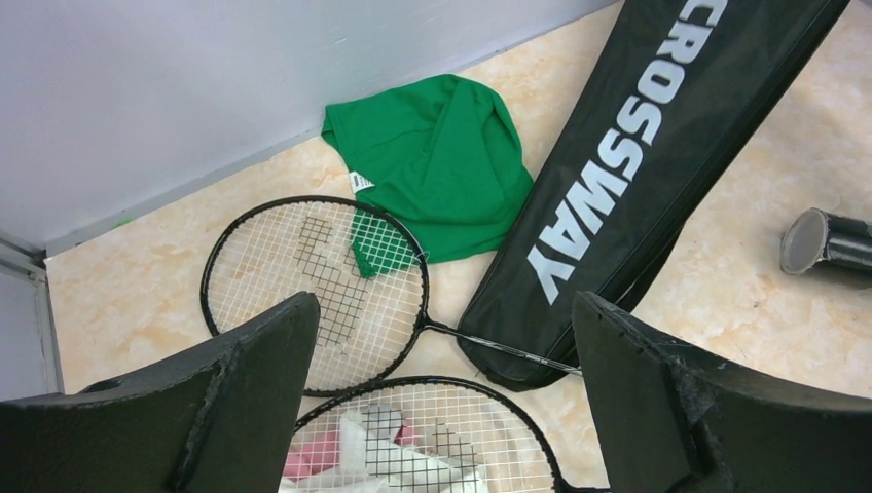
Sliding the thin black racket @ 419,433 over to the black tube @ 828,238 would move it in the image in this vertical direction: up.
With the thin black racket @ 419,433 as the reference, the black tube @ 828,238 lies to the right in the picture.
